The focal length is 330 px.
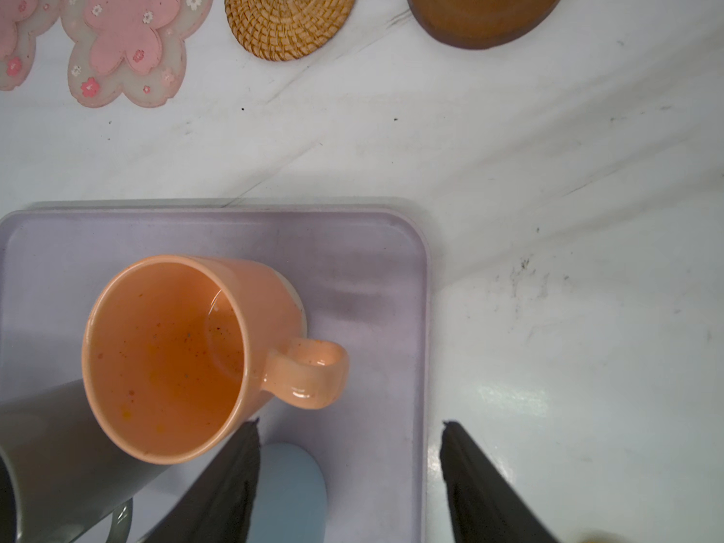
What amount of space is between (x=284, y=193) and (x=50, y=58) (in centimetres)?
26.7

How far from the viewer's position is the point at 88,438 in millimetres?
171

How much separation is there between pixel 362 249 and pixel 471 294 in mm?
78

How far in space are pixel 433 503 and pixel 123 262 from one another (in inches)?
11.35

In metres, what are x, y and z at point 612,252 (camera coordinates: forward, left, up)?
(0.204, -0.152, 0.011)

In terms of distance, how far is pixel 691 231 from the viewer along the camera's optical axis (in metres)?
0.20

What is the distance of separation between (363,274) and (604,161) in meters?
0.16

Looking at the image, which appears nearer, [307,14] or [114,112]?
[307,14]

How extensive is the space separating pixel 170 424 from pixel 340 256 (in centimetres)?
13.4

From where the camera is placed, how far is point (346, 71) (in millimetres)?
234

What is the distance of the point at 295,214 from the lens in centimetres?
23.5

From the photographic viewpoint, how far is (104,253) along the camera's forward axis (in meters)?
0.27

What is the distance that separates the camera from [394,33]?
229 millimetres

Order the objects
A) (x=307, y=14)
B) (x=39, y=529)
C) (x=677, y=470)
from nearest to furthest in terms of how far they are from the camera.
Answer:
(x=39, y=529)
(x=677, y=470)
(x=307, y=14)

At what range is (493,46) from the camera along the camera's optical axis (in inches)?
8.51

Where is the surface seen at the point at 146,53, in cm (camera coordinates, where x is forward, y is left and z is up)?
(26.4, 18.4, 17.3)

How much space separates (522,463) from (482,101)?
0.716ft

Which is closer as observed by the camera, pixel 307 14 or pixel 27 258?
pixel 307 14

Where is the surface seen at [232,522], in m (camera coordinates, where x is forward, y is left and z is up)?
(0.079, 0.031, -0.056)

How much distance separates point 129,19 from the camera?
26.8cm

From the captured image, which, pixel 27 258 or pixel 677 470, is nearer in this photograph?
pixel 677 470

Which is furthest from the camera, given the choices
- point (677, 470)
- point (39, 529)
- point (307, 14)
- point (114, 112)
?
point (114, 112)

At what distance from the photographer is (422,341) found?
218 mm
